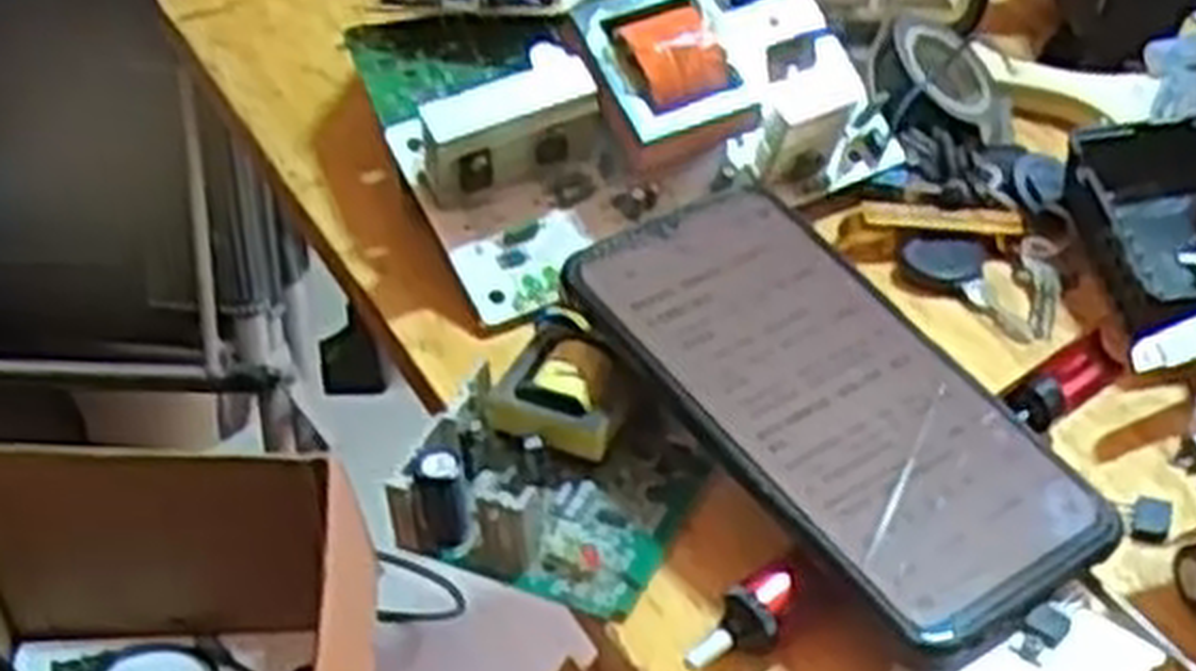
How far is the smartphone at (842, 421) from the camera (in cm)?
43.4
